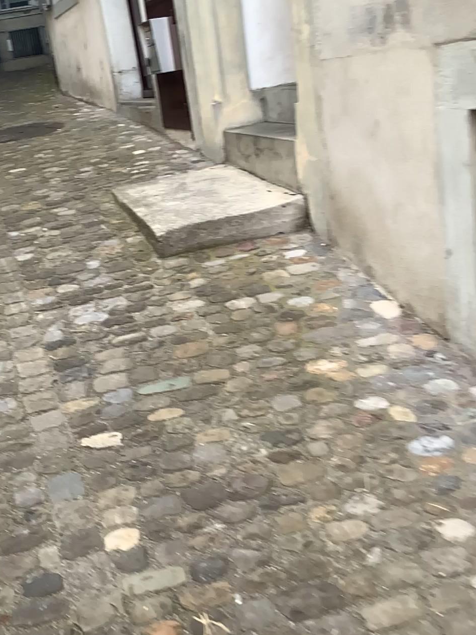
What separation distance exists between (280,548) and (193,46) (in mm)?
3280

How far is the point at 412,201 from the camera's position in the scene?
2527mm

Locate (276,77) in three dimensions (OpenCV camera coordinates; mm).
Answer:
(213, -1320, 4363)

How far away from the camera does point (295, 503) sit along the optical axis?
1886mm

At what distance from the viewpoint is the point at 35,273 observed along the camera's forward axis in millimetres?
3226

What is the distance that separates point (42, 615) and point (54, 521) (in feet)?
0.92

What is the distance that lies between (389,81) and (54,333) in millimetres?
1374

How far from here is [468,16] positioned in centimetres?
205

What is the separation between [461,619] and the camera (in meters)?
1.56

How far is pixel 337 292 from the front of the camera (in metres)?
2.84

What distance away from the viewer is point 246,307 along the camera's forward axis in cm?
279

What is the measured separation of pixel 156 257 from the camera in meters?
3.24

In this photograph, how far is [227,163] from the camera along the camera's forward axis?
4.26 m

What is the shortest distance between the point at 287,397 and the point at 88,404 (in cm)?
58

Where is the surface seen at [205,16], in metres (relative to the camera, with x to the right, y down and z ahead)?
(-0.17, -1.60, 4.19)

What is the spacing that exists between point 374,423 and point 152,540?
69cm

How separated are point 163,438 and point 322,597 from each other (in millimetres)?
681

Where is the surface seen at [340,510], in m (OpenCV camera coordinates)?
(0.23, 0.43, 1.85)
